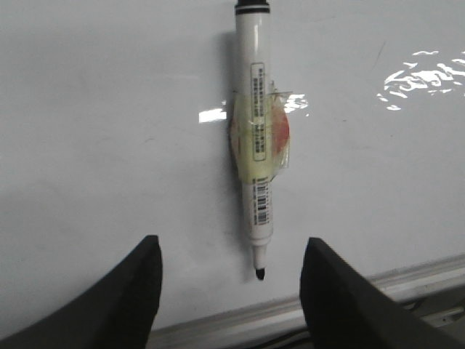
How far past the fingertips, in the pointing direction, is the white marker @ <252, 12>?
About 6.8 centimeters

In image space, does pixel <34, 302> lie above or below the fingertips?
Below

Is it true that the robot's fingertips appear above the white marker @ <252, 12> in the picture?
No

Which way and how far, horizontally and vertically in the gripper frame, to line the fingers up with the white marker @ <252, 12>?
Right by 1.0 centimeters / up by 7.7 centimeters

